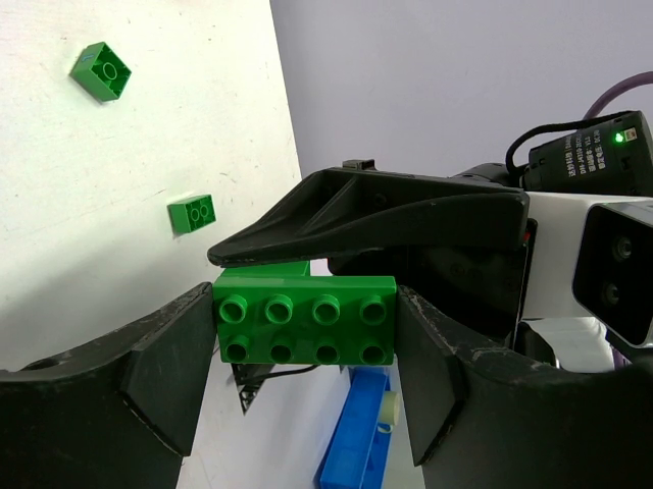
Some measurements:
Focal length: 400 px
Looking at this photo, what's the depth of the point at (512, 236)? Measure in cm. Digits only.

15.1

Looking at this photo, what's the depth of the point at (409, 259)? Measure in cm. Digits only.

19.1

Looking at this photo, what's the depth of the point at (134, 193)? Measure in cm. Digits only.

37.6

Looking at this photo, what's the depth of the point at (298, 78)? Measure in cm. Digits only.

71.2

